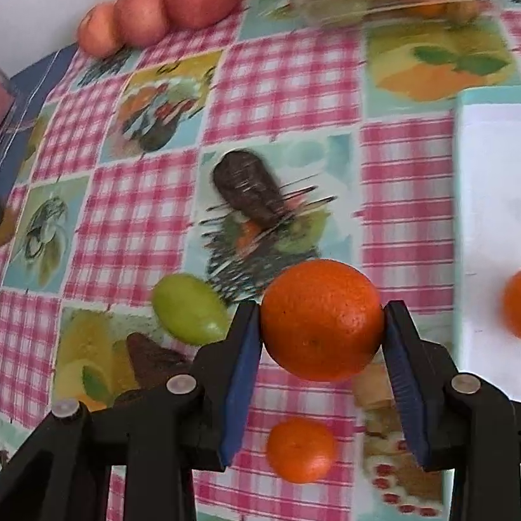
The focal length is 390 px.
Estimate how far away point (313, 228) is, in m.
0.234
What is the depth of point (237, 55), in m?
0.325
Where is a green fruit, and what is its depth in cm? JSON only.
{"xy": [187, 306], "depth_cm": 20.1}
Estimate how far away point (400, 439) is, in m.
0.170
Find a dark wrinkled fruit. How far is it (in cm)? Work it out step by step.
Pixel: (244, 180)
Opposite edges: (232, 207), (269, 171)
Span in the image = √((269 − 232)² + (207 − 171)²) = 52 px
Real span ≈ 3.1 cm
Distance = focal length × real span ÷ span in the image = 390 × 3.1 ÷ 52 = 23.2 cm
